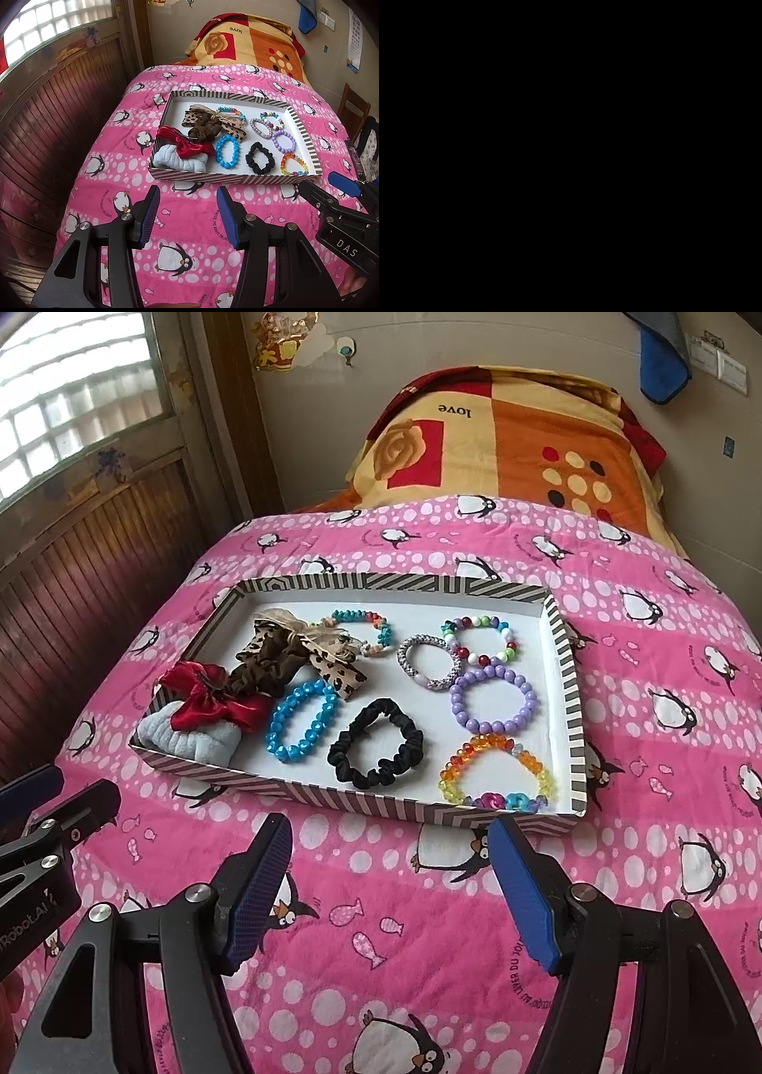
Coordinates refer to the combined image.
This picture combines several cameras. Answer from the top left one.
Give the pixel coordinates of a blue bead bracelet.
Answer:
(227, 152)

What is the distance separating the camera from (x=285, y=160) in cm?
24.9

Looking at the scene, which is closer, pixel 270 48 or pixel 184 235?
pixel 184 235

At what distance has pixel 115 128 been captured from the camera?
310 mm

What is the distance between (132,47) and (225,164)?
2.279 feet

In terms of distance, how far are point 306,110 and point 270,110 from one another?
0.162m

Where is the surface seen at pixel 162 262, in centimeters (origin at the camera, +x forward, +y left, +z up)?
(16.6, 3.5, -15.2)

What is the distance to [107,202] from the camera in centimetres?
21.9

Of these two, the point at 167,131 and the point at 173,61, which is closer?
the point at 167,131

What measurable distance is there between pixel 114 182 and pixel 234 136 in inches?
9.71

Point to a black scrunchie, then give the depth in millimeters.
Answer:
(259,158), 260 millimeters

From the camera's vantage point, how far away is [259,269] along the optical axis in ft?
0.133

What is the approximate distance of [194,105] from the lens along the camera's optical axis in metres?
0.299

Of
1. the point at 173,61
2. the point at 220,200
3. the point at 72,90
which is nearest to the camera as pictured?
the point at 220,200

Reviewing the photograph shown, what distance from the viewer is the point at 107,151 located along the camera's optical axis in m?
0.276

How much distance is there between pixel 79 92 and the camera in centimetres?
32.9

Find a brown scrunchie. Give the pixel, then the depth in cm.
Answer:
(208, 128), 29.1 cm

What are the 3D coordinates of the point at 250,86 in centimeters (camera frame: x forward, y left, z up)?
(38.6, -19.7, 21.4)

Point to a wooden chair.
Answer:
(353,114)

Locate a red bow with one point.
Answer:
(187, 144)

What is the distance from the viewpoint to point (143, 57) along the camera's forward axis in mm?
609

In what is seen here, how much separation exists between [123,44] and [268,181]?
2.349ft

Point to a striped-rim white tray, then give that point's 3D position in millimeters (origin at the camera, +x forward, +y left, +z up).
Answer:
(237, 178), at (213, -76, -35)
